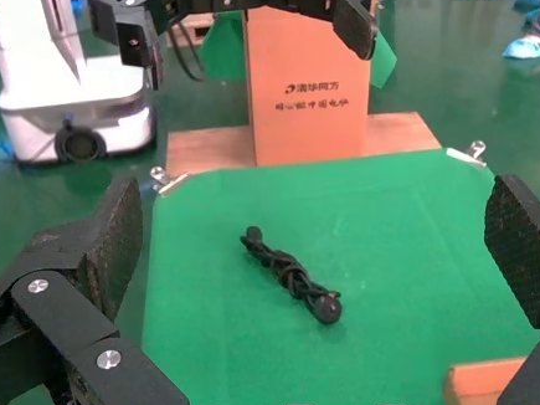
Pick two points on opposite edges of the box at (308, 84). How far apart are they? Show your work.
Actual span ~ 40.3 cm
Endpoints: (249, 87), (369, 82)
Span in the image = sqrt((369 - 249)**2 + (87 - 82)**2) = 120 px
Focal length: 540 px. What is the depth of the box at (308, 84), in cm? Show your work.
Depth = focal length * actual span / span in the image = 540 * 40.3 / 120 = 181.3 cm
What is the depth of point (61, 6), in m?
2.059
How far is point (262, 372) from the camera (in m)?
0.636
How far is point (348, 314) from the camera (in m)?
0.704
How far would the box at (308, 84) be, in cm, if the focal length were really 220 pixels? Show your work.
Depth = focal length * actual span / span in the image = 220 * 40.3 / 120 = 73.9 cm
